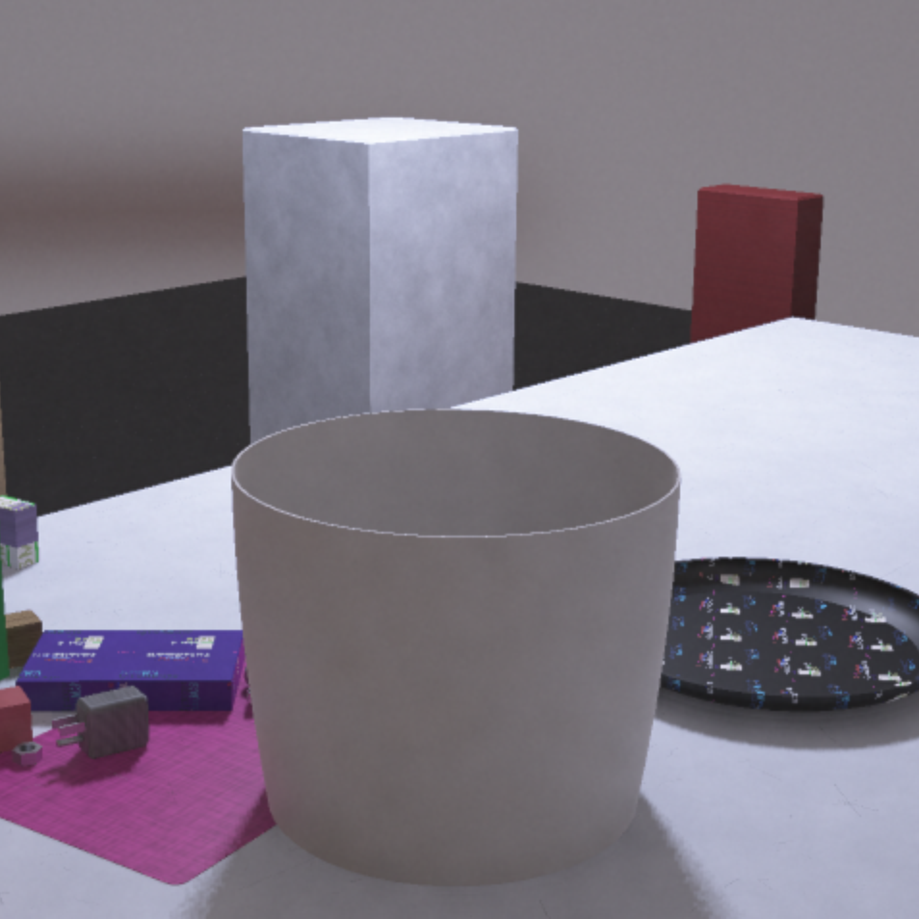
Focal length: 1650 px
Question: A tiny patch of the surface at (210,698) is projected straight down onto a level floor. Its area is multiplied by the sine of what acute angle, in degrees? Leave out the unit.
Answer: 0

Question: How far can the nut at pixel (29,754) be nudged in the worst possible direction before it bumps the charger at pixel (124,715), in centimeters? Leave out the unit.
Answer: 1

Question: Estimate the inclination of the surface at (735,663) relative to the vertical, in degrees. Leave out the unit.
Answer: 90

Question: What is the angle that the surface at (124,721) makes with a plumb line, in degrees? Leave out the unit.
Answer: 0

